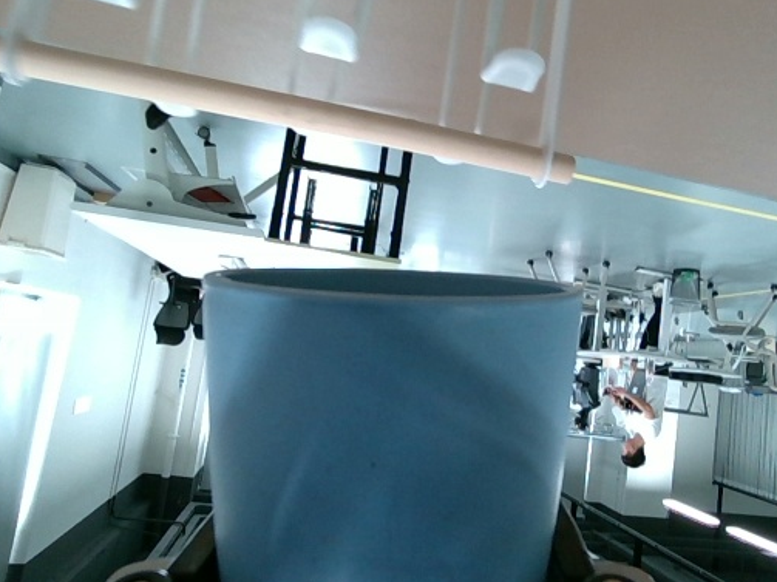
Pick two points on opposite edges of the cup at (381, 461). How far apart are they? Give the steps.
Physical size ≈ 6.4 cm
Edges: (210, 461), (563, 461)
Apparent size = 563 − 210 = 353 px
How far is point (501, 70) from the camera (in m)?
0.215
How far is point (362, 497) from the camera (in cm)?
9.3
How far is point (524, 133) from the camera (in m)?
0.659
